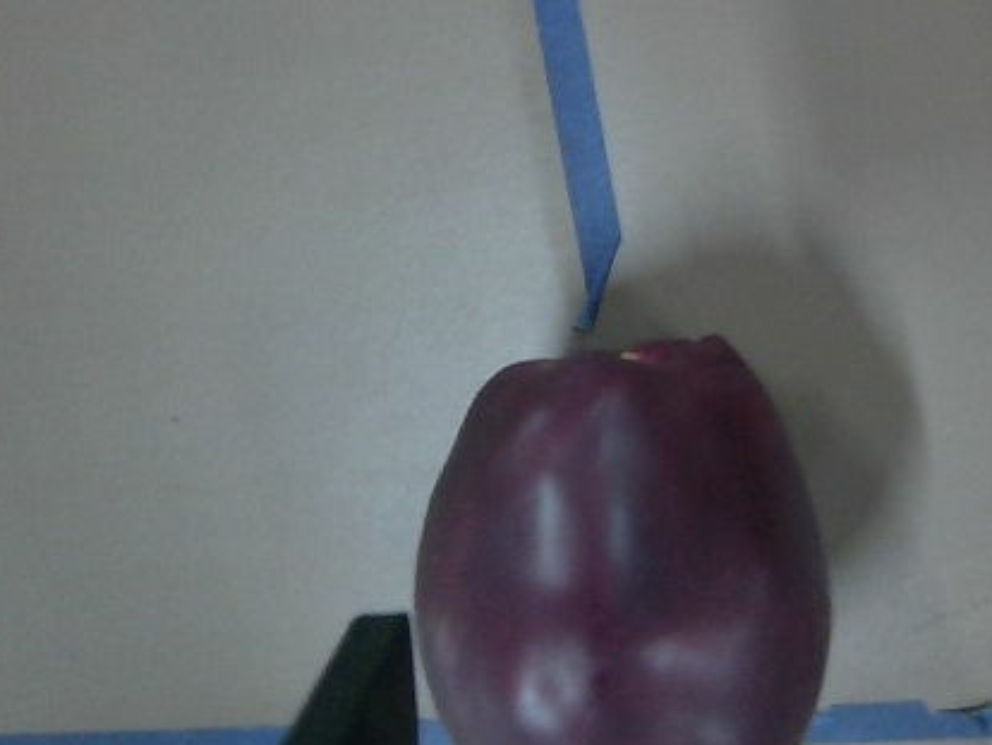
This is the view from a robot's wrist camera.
Q: Relative to my fingertips, how far to the side is the maroon apple located at (624, 583)? Answer in a sentence.
A: Relative to the jaws, the side-to-side position of the maroon apple located at (624, 583) is 1.9 cm left.
Q: How far is the maroon apple located at (624, 583) in front of your fingers, counting only the direction they point? Answer in a sentence.
A: Projected onto the approach axis, the distance from the fingertips to the maroon apple located at (624, 583) comes to 3.1 cm.
